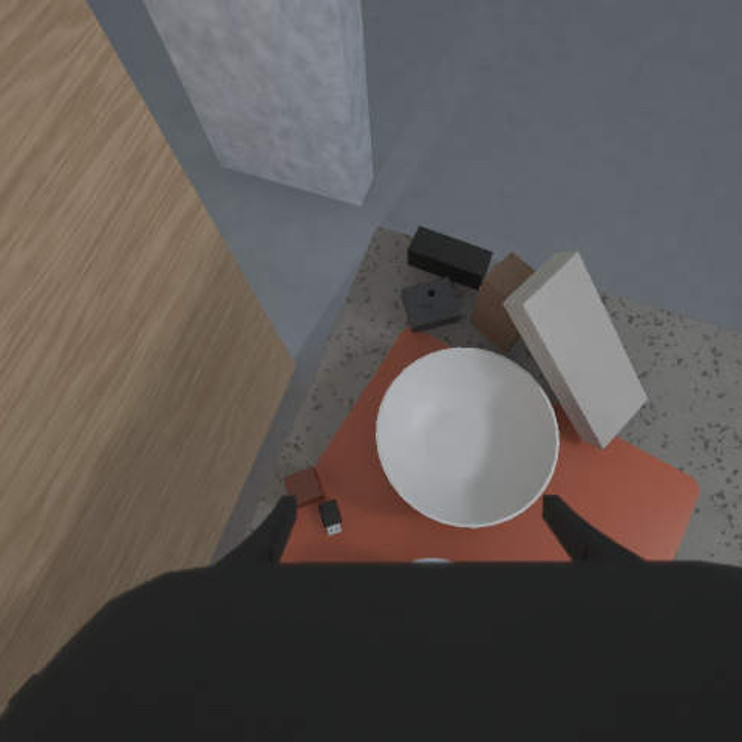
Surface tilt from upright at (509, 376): 28 degrees
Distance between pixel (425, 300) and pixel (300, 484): 257 mm
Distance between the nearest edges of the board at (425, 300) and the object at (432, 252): 7 mm
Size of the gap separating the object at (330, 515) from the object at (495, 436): 74 mm
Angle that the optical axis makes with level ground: 70 degrees
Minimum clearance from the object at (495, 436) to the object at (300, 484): 72 mm
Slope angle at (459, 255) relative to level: 0 degrees
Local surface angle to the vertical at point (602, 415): 50 degrees
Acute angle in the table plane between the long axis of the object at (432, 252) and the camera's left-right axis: 24 degrees
